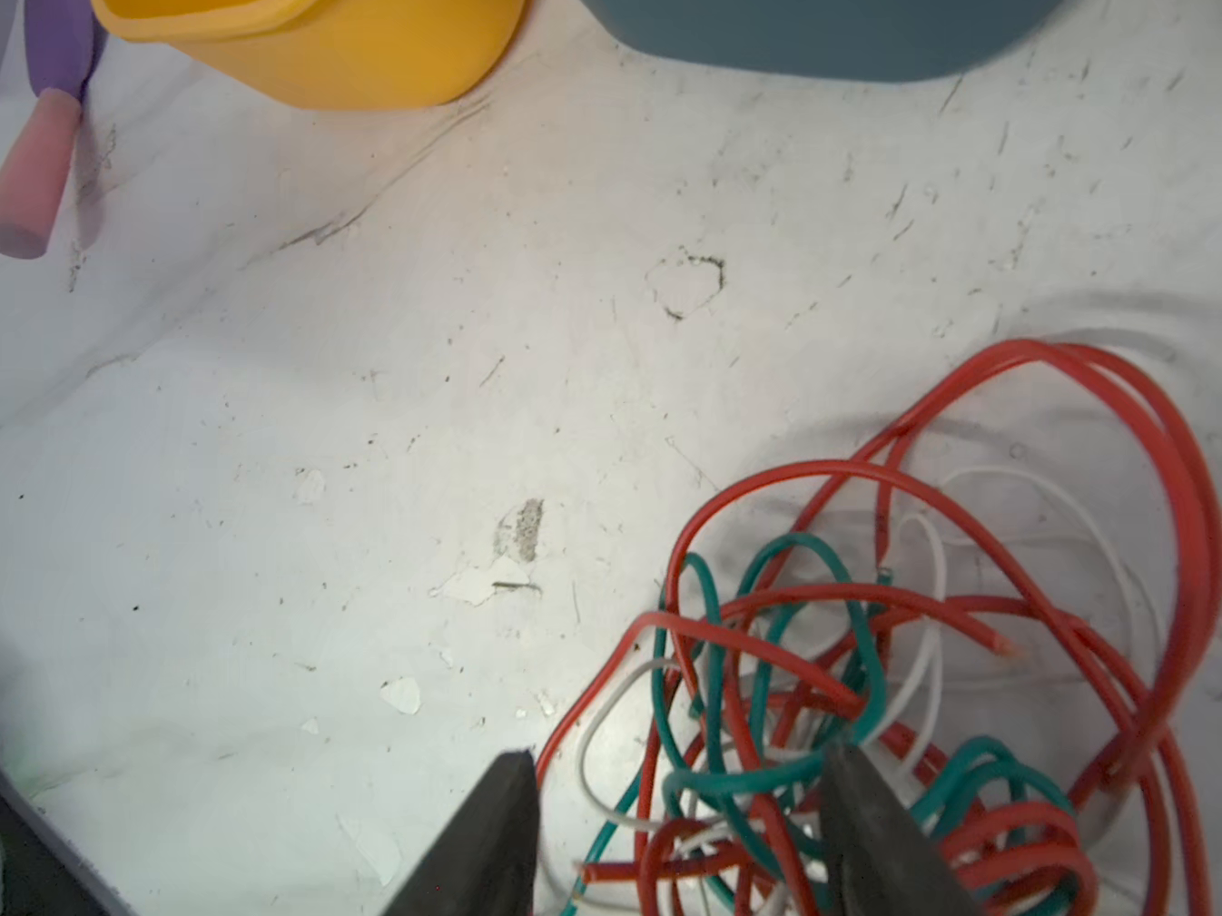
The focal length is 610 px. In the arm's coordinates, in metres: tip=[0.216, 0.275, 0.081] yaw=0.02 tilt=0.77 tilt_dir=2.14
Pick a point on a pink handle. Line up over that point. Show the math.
Pink handle: at (14, 226)
Where the gripper would land: (732, 727)
Error right in the picture ≈ -0.371 m
Error up in the picture ≈ 0.177 m
Picture right, in the arm's axes = (cos(yaw), sin(yaw)) = (cos(0.02), sin(0.02)) = (1.000, 0.020)
Picture up, in the arm's axes = (-sin(yaw), cos(yaw)) = (-0.020, 1.000)
Move = error right × picture right + error up × picture up = -0.371 × (1.000, 0.020) + 0.177 × (-0.020, 1.000) = (-0.375, 0.170) m
Goal = tip + move = (0.216, 0.275) + (-0.375, 0.170) = (-0.159, 0.445) m
Distance to move = √((-0.375)² + 0.170²) = 0.412 m
Lined up before the move (within 0.02 m)? 0.412 ≥ 0.02, so no
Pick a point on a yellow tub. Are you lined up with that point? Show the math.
Yellow tub: at (352, 6)
Where the gripper would land: (732, 727)
Error right in the picture ≈ -0.100 m
Error up in the picture ≈ 0.171 m
Picture right, in the arm's axes = (cos(yaw), sin(yaw)) = (cos(0.02), sin(0.02)) = (1.000, 0.020)
Picture up, in the arm's axes = (-sin(yaw), cos(yaw)) = (-0.020, 1.000)
Move = error right × picture right + error up × picture up = -0.100 × (1.000, 0.020) + 0.171 × (-0.020, 1.000) = (-0.103, 0.169) m
Goal = tip + move = (0.216, 0.275) + (-0.103, 0.169) = (0.113, 0.444) m
Distance to move = √((-0.103)² + 0.169²) = 0.198 m
Lined up (within 0.02 m)? 0.198 ≥ 0.02, so no
